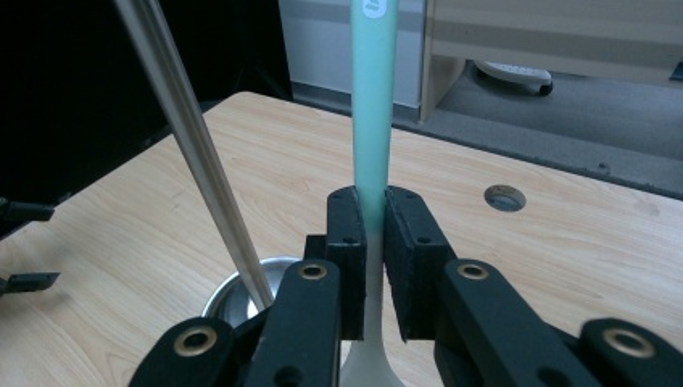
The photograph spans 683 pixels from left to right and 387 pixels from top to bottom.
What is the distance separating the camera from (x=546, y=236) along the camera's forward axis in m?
0.392

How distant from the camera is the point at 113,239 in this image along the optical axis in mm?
451

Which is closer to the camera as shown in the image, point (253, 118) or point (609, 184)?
point (609, 184)

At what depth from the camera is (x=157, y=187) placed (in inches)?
20.49

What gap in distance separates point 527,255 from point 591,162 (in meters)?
1.285

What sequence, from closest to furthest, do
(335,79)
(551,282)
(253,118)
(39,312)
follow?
(551,282), (39,312), (253,118), (335,79)

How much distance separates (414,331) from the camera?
8.1 centimetres

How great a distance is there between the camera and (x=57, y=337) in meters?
0.358

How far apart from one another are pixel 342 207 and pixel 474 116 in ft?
5.748

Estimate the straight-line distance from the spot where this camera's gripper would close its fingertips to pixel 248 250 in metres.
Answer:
0.180

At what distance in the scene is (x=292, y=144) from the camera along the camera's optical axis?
1.873 ft

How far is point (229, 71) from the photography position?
1.740 metres

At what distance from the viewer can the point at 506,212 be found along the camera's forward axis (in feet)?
1.394

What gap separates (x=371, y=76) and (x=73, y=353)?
41.9cm

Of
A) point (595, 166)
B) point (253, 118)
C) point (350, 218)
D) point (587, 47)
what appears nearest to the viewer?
point (350, 218)

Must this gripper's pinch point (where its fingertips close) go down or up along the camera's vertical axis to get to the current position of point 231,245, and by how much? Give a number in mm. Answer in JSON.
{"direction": "down", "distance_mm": 33}

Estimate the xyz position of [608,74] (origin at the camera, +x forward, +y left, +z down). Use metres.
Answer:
(1.183, -0.910, -0.402)

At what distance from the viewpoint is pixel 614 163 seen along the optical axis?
1354 millimetres

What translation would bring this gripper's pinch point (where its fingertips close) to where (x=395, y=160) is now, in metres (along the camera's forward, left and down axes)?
(0.403, -0.071, -0.054)

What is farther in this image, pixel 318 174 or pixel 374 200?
pixel 318 174

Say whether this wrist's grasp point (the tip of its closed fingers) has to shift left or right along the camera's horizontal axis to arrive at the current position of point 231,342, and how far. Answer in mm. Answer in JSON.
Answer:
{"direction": "left", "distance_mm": 26}

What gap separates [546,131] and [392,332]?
1545 millimetres

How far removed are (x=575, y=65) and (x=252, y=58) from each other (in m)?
1.298

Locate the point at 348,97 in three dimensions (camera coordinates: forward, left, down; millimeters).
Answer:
(1797, -41, -490)

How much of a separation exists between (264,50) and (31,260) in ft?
4.487

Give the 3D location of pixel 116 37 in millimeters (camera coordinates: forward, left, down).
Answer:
(1347, 869, -602)
